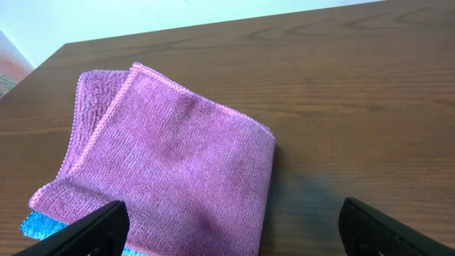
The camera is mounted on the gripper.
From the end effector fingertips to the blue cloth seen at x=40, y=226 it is 162 millimeters.
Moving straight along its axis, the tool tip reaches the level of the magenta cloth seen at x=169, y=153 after 76 millimeters.
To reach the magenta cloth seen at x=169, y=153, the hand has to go left.
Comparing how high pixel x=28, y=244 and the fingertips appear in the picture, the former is lower.
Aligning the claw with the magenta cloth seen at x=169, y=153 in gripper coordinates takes 44 millimeters left and 21 millimeters down.
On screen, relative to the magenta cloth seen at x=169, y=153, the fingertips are lower.
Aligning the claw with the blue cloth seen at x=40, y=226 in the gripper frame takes 139 millimeters left and 67 millimeters down.
